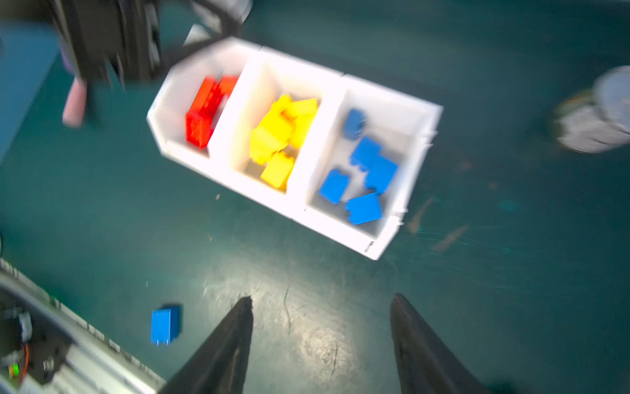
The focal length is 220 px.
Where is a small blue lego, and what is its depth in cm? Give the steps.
Position in the image: (335, 184)
Endpoints: (326, 199), (342, 172)
Size in pixels = √((342 − 326)² + (199 − 172)²) = 31 px
True size ≈ 4.2 cm
Depth = focal length × true size ÷ size in pixels = 220 × 4.2 ÷ 31 = 29.8 cm
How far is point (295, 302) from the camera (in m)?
0.313
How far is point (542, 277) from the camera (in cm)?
27.1
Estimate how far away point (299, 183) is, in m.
0.259
